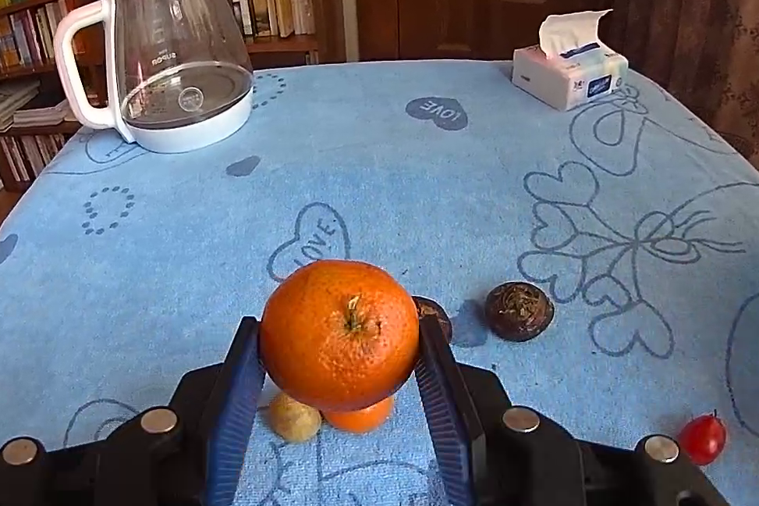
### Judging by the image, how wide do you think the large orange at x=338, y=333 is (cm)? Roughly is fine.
4cm

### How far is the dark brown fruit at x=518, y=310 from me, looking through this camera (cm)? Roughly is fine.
26cm

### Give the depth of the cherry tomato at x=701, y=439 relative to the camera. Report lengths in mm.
174mm

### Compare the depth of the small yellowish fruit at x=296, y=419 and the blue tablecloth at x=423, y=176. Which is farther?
the blue tablecloth

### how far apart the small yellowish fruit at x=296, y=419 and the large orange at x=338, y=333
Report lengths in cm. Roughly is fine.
14cm

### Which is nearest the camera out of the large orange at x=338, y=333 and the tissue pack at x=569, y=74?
the large orange

